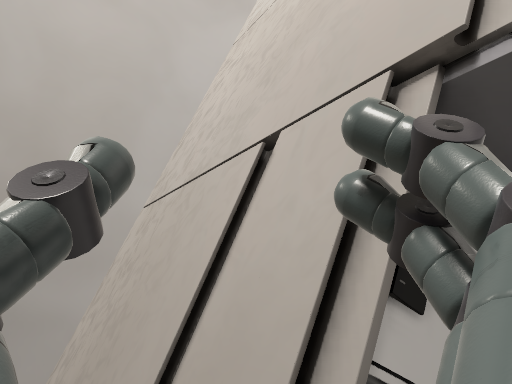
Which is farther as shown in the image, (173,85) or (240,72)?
(173,85)

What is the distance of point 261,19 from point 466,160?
0.87 metres

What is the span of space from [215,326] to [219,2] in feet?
5.26

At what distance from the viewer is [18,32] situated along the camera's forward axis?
4.205 ft

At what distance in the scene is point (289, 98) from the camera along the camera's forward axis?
460mm

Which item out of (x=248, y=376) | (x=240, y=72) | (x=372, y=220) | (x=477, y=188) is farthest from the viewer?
(x=240, y=72)

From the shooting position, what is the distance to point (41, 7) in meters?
1.33

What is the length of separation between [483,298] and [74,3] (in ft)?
5.21

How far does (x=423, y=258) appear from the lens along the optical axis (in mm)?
103

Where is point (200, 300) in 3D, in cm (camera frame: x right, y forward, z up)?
(-5.1, 39.9, -10.0)

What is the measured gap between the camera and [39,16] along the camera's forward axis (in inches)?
52.03

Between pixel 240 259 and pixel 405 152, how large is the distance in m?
0.25

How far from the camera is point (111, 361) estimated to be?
47.8cm

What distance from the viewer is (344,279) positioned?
0.817 feet

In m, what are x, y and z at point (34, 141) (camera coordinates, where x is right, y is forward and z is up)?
(-0.640, 1.246, 0.146)

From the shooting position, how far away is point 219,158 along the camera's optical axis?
0.56 m

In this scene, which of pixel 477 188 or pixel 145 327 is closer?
pixel 477 188

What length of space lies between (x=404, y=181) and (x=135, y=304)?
0.47 m

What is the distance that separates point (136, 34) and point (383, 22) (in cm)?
128.8

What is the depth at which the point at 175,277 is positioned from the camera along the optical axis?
0.45m

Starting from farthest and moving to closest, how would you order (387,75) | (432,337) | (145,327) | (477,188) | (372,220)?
(145,327), (387,75), (432,337), (372,220), (477,188)

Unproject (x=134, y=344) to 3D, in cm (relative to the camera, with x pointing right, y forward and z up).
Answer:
(-12.5, 44.5, -15.7)

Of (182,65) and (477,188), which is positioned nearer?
(477,188)
